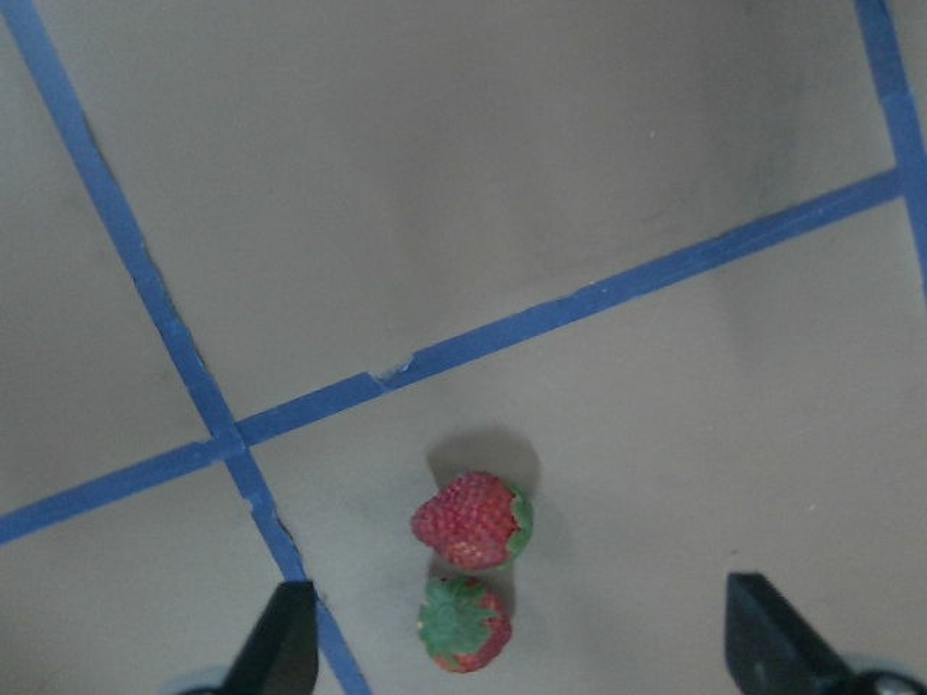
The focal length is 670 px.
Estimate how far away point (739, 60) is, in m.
0.205
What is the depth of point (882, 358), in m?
0.229
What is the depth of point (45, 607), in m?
0.242
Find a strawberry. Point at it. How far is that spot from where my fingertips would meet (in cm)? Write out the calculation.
Where the fingertips would meet: pixel (516, 591), depth ≈ 16.0 cm
Strawberry: pixel (478, 520), depth ≈ 20.9 cm
Forward = object depth − fingertip depth = 20.9 − 16.0 = 4.9 cm
Right of the fingertips ≈ -0.8 cm
Down from the fingertips ≈ -0.5 cm
Distance = √(forward² + right² + down²) = √(4.9² + (-0.8)² + (-0.5)²) = 5.0 cm
